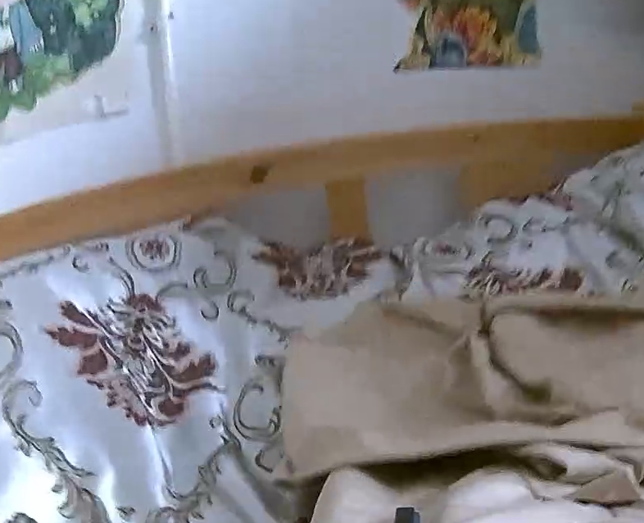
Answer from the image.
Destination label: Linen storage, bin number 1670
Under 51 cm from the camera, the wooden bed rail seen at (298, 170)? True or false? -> false
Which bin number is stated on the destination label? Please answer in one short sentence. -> The stated bin number is 1670.
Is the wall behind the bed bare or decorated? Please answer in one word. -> Decorated
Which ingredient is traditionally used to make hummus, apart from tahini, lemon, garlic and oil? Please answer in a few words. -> Cooked chickpeas
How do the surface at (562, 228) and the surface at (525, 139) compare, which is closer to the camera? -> the surface at (562, 228)
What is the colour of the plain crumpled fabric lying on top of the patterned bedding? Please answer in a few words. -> Beige or light brown
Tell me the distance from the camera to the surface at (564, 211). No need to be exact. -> about 70 cm
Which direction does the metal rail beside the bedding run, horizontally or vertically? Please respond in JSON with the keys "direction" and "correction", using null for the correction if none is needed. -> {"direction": "roughly horizontally", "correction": "The rail appears to be made of wood, not metal."}
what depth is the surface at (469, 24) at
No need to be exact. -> about 83 cm
